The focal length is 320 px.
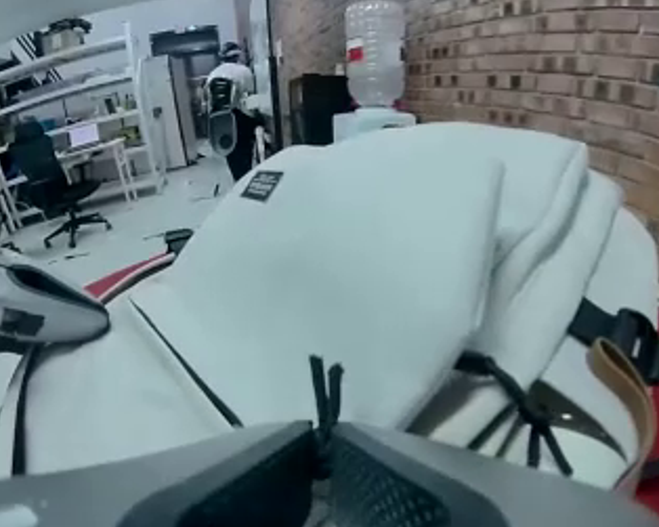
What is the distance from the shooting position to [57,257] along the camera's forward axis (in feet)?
7.256

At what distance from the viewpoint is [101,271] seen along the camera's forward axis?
1.984 metres

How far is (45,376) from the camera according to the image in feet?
0.576

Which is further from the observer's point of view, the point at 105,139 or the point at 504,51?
the point at 105,139

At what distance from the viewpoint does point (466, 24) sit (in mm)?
960

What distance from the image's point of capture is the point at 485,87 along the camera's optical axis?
3.230 feet

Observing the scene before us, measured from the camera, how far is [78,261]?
6.999ft

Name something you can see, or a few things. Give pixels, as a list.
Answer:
- black zipper pull cord (322,397)

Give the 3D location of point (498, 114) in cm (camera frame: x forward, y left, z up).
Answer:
(97.3, -58.3, 51.6)

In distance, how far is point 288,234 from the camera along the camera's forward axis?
7.87 inches

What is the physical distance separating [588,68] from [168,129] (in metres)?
5.094

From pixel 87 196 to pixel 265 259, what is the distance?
3165 millimetres

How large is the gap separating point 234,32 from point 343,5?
2732 millimetres

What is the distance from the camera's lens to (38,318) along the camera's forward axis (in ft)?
0.588

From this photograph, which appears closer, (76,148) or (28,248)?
(28,248)

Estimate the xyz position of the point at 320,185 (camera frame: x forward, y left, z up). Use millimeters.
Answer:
(205, 6, 51)

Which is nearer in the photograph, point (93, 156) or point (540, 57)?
point (540, 57)

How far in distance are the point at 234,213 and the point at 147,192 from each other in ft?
13.223
